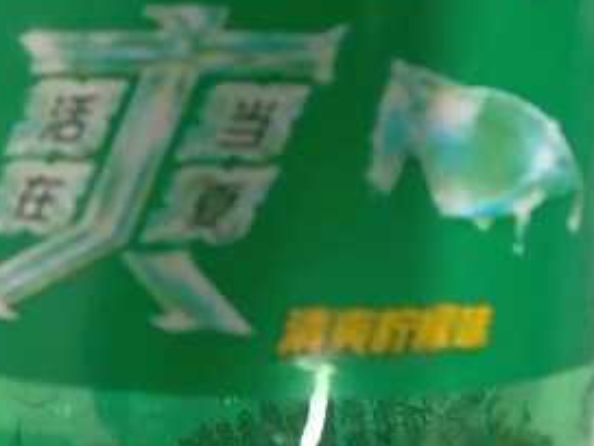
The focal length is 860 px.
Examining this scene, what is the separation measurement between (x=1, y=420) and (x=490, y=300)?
0.034 m

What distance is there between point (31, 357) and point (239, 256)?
0.015 m

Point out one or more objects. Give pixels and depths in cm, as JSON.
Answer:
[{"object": "green plastic bottle", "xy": [226, 103], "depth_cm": 5.3}]

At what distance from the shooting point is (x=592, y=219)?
0.067 metres

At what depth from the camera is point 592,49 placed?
0.209ft

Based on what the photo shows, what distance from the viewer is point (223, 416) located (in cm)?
5.5

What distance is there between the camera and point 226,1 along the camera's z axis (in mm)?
52

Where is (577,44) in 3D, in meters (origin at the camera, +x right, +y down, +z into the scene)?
(0.019, -0.012, 0.062)

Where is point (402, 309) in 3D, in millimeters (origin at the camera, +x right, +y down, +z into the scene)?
(7, 6, 58)

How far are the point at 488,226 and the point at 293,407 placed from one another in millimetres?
18

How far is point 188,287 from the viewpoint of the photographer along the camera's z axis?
0.054 m

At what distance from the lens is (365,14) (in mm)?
54

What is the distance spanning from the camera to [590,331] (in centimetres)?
6.9

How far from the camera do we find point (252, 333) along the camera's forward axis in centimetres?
5.5
